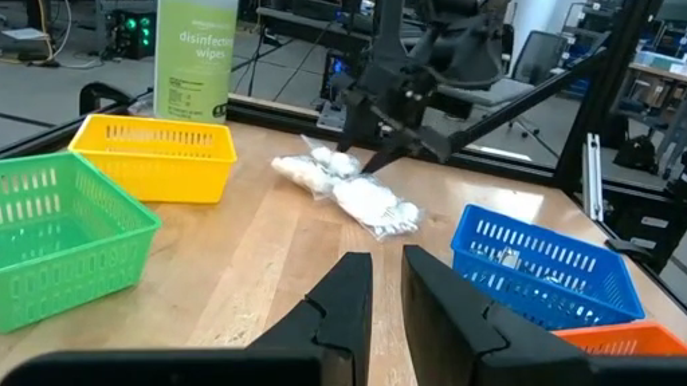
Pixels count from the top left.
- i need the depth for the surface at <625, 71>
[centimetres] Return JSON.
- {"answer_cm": 66.8}
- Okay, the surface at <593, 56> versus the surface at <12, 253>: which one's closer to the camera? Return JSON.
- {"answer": "surface at <12, 253>"}
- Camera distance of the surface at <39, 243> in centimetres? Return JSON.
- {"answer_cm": 36.2}
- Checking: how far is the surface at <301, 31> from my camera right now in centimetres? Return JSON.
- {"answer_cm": 120.8}
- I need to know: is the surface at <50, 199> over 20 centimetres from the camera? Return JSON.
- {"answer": true}
